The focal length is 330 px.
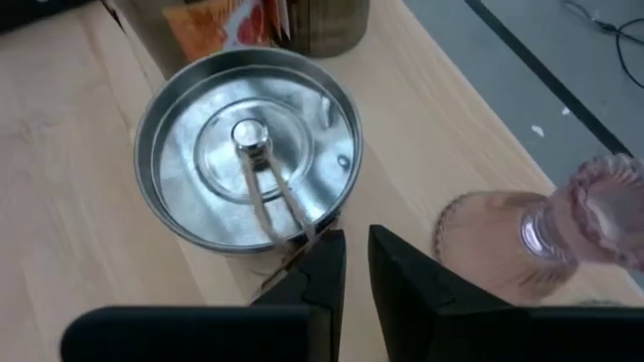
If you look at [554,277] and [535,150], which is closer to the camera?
[554,277]

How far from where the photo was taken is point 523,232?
14.2 cm

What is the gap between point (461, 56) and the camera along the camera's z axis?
1471mm

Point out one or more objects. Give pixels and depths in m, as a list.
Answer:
- printed orange pack (231, 24): 0.162 m
- pink holder (508, 241): 0.150 m

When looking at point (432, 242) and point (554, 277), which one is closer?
point (554, 277)

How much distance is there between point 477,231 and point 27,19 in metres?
0.570

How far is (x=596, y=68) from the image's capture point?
146.2cm

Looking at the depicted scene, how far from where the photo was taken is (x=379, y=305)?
89mm

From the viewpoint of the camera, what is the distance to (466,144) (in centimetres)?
20.9

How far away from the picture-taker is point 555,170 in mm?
1287

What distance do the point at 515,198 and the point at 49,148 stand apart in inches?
17.76

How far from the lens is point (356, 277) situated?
7.01 inches

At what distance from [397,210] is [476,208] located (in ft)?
0.144

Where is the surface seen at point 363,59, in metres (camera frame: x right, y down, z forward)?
(0.028, -0.086, 0.227)

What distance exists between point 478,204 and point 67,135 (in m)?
0.424

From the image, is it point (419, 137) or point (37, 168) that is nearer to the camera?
point (419, 137)

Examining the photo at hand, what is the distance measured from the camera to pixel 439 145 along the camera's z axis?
20.8 centimetres

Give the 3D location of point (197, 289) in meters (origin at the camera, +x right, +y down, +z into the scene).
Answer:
(-0.123, 0.104, 0.313)
